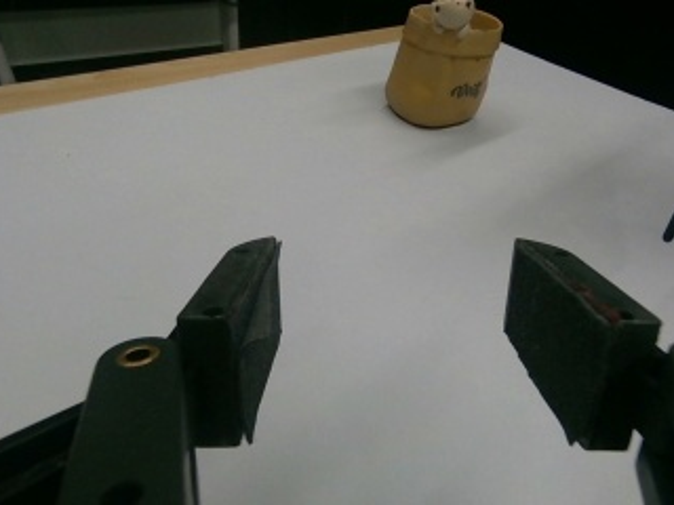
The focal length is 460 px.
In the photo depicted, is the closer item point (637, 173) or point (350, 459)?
point (350, 459)

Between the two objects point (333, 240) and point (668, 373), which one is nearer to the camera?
point (668, 373)

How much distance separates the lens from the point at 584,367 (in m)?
0.07

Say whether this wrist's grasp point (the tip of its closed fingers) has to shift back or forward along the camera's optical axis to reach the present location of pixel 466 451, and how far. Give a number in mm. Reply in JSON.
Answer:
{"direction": "forward", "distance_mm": 62}

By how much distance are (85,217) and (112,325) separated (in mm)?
82

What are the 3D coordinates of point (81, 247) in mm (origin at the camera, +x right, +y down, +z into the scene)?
(-130, -3, 234)

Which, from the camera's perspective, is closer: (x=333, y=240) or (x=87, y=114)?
(x=333, y=240)

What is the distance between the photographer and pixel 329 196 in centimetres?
29.2

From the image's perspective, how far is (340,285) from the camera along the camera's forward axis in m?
0.23

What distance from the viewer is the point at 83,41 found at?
1447mm

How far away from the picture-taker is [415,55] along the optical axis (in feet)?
1.14

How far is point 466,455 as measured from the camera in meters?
0.17

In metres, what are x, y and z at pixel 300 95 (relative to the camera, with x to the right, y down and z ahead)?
(-0.032, -0.139, 0.402)

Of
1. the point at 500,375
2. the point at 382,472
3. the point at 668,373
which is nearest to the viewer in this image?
the point at 668,373

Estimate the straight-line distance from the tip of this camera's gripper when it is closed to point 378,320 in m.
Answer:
0.11

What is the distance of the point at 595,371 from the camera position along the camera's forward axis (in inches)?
2.72

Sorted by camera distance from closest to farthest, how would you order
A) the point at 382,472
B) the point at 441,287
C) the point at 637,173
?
the point at 382,472 < the point at 441,287 < the point at 637,173

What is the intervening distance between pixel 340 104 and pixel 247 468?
0.31 meters

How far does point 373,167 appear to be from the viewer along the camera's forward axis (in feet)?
1.06

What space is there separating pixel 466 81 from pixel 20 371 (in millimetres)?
338

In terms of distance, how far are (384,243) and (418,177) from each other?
0.08 meters

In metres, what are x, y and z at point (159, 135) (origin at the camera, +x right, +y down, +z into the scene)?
(-0.126, -0.083, 0.325)

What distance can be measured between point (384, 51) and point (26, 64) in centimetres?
138.4

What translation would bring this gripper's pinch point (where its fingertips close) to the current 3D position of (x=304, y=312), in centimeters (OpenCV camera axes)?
(-2.9, 2.2, 10.6)

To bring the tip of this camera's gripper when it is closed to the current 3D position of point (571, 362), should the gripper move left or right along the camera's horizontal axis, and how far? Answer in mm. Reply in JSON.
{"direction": "right", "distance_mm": 26}

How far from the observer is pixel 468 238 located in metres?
0.27

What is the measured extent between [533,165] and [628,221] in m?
0.08
